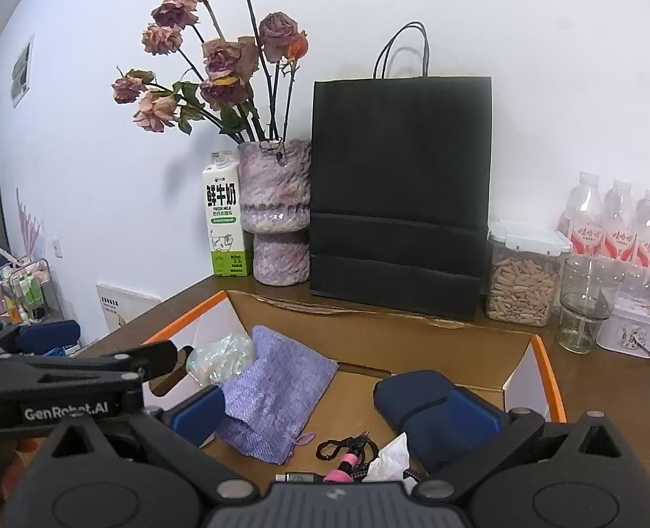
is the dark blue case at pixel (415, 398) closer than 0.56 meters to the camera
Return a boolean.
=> true
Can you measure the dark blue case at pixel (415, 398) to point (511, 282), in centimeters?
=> approximately 25.8 centimeters
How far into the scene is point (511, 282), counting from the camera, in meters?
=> approximately 0.412 meters
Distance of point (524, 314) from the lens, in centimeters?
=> approximately 41.7 centimeters
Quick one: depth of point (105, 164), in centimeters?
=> approximately 88.9 centimeters
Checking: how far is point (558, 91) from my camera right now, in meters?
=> approximately 0.386 meters
